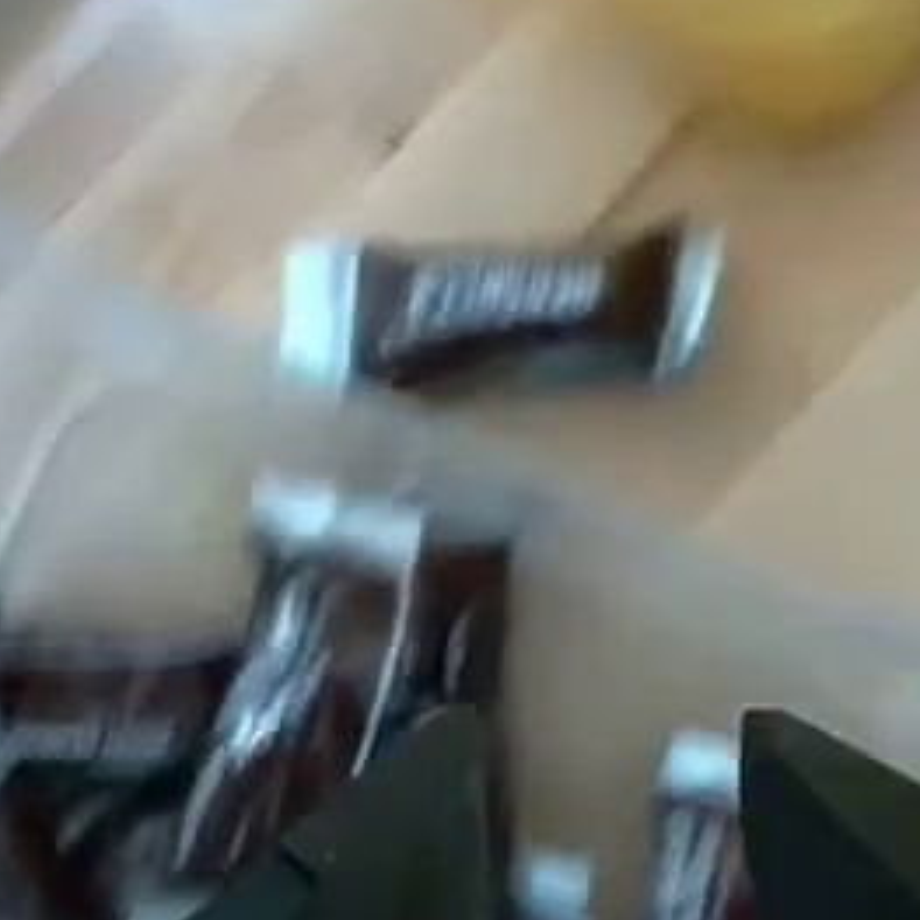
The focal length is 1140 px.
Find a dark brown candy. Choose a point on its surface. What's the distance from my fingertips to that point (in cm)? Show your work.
Where the fingertips would meet: at (618, 759), depth ≈ 11.0 cm
Dark brown candy: at (414, 320), depth ≈ 20.3 cm
Ahead = object depth - fingertip depth = 20.3 - 11.0 = 9.3 cm
Right of the fingertips ≈ -2.8 cm
Down from the fingertips ≈ -6.2 cm
Total distance = √(ahead² + right² + down²) = √(9.3² + (-2.8)² + (-6.2)²) = 11.5 cm
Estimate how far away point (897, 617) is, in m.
0.18
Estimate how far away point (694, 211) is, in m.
0.20
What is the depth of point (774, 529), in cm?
18.6
